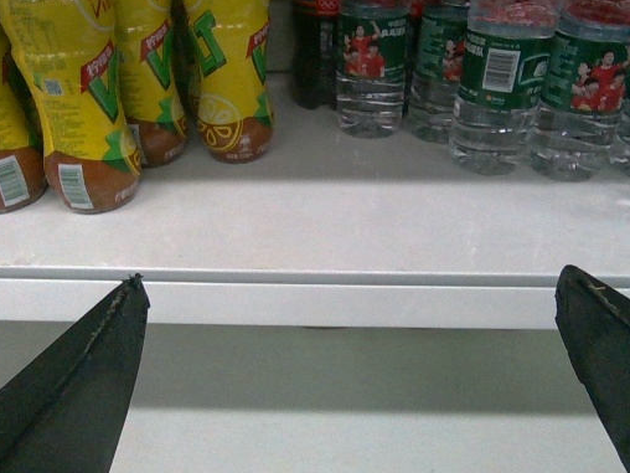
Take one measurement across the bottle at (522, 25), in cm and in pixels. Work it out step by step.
Physical size ~ 6.1 cm
Edge pixels: (469, 14), (553, 32)
Size in pixels = sqrt((553 - 469)**2 + (32 - 14)**2) = 86 px
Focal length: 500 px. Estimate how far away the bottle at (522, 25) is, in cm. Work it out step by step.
Distance = focal length * physical size / size in pixels = 500 * 6.1 / 86 = 35.5 cm
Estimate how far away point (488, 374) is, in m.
0.554
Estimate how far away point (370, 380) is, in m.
0.547
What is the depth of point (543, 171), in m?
0.419
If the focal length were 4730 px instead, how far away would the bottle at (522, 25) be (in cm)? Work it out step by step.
Distance = focal length * physical size / size in pixels = 4730 * 6.1 / 86 = 335.5 cm
